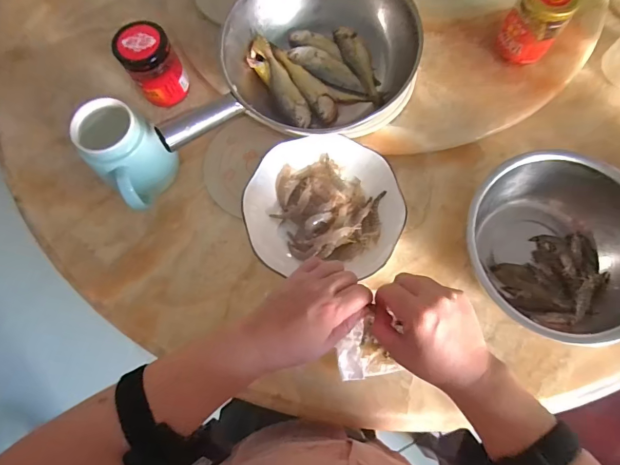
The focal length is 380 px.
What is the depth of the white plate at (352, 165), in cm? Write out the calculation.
Edges: (241, 206), (406, 207)
Actual size ≈ 21.0 cm
Size in pixels = √((406 - 241)² + (207 - 206)²) = 165 px
Distance from the camera = focal length · actual size / size in pixels = 380 · 21.0 / 165 = 48.4 cm
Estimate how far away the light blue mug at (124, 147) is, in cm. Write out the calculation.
Edges: (81, 105), (165, 190)
Actual size ≈ 14.5 cm
Size in pixels = √((165 - 81)² + (190 - 105)²) = 120 px
Distance from the camera = focal length · actual size / size in pixels = 380 · 14.5 / 120 = 45.9 cm
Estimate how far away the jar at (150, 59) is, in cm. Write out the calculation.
Edges: (124, 25), (181, 101)
Actual size ≈ 12.8 cm
Size in pixels = √((181 - 124)² + (101 - 25)²) = 95 px
Distance from the camera = focal length · actual size / size in pixels = 380 · 12.8 / 95 = 51.2 cm
